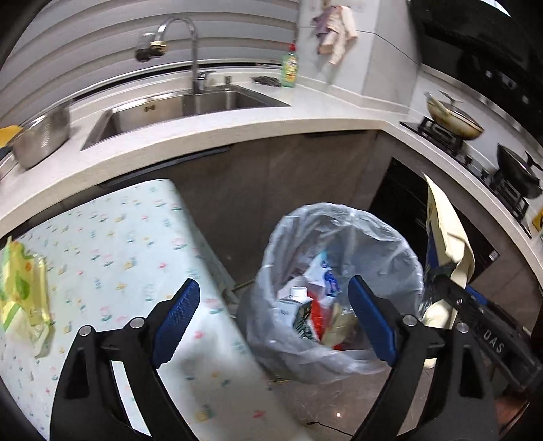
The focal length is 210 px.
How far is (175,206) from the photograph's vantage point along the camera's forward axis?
304mm

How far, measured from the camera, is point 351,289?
0.106 meters

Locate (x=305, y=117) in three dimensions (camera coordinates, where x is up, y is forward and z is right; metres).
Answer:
(0.258, 0.477, 0.084)

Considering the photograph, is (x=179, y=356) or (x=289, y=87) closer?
(x=179, y=356)

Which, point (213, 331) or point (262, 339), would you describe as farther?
point (262, 339)

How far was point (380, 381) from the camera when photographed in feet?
2.207

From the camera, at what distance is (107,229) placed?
9.83 inches

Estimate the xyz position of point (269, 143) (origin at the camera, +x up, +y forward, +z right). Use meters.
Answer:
(0.186, 0.482, -0.007)

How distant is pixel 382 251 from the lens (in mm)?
326

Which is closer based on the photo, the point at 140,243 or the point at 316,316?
the point at 140,243

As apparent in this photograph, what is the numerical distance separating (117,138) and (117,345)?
44.8cm

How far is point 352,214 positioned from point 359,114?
1.698 feet

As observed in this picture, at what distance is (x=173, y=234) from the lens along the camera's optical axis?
0.261 m

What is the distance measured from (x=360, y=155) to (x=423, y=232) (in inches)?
16.08

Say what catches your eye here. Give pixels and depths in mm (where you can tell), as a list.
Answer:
- white speckled countertop (217, 132): 377 mm
- pale floral-print cloth (112, 237): 242 mm
- hob (439, 134): 677 mm
- white-capped carton (297, 305)
- steel sink (190, 105): 691 mm

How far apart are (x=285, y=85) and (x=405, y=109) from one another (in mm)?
742

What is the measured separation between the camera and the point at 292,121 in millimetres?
456

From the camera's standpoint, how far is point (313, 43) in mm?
744
